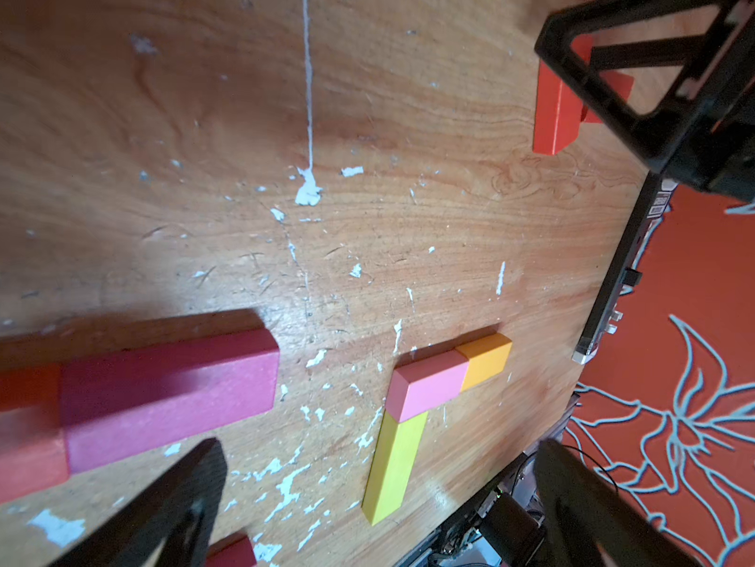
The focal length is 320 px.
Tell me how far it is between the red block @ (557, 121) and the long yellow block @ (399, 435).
About 8.0 inches
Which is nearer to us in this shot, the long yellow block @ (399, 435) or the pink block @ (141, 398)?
The pink block
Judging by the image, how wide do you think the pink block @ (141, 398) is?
About 1.2 inches
